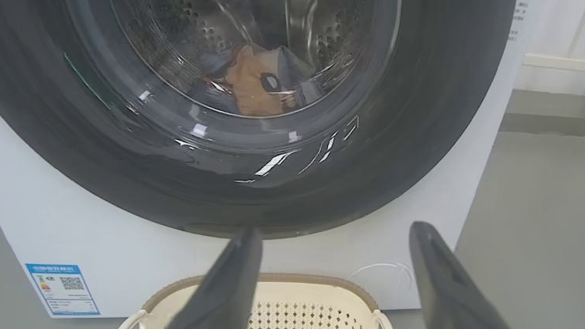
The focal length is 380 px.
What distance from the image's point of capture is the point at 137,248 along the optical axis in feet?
1.60

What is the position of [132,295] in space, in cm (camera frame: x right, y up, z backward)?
(-21.0, -17.4, -53.2)

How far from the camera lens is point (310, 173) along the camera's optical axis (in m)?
0.39

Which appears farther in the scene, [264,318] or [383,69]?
[264,318]

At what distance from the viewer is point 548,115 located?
110.7cm

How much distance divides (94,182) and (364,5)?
0.31 meters

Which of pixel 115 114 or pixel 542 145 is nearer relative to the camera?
pixel 115 114

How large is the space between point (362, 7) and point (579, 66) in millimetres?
1218

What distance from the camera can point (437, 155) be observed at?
0.36 m

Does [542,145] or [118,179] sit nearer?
[118,179]

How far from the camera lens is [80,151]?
377 millimetres

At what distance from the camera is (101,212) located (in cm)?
45.7

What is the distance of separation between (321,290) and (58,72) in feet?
1.18

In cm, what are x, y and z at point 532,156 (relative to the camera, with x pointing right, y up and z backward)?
(67.7, 2.2, -98.8)

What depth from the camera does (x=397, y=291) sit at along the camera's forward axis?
537 mm

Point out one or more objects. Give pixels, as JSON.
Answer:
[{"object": "clothes", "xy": [253, 82]}]

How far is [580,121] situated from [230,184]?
1.25m

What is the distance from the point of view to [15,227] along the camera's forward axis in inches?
18.47
